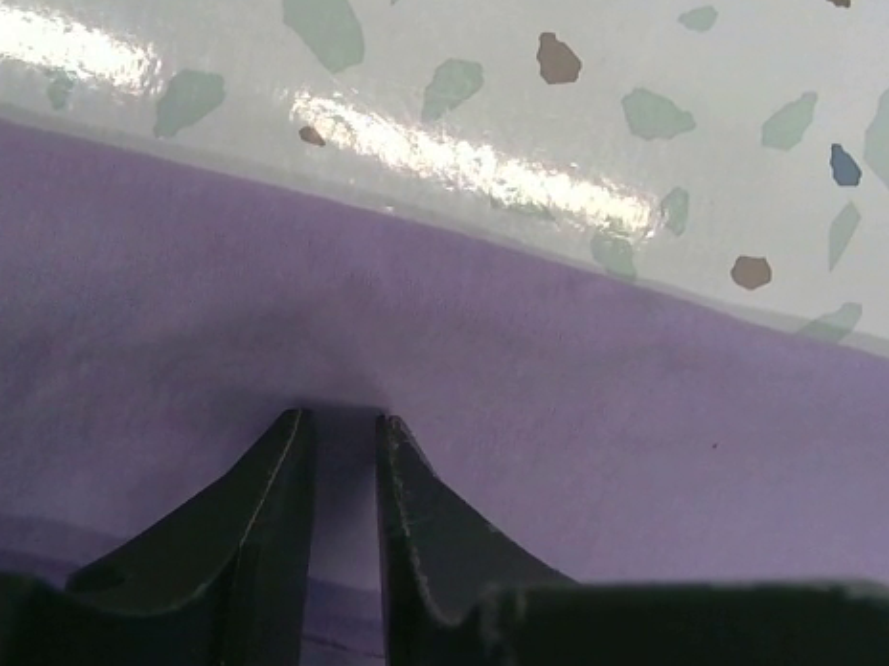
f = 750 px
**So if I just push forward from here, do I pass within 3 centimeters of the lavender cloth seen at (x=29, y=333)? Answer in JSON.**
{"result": false}

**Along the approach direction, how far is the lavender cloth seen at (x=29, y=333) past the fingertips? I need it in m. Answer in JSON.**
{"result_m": 0.007}

